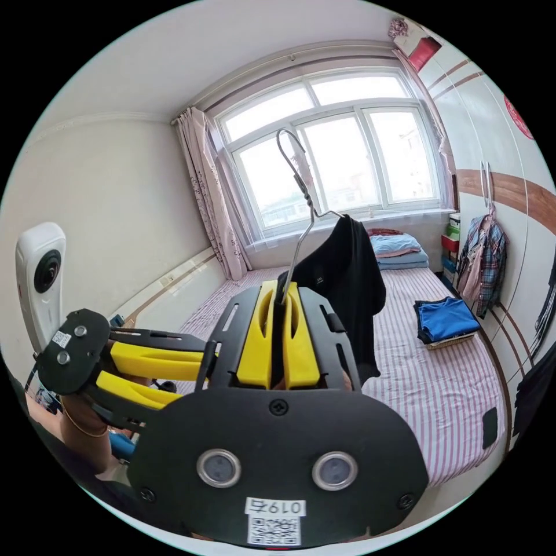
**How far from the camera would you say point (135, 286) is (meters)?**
1.326 meters

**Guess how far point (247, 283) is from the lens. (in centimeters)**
222.7 centimeters

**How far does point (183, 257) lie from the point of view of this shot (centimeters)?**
194.4 centimeters

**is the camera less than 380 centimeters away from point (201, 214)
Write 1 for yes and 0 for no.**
1

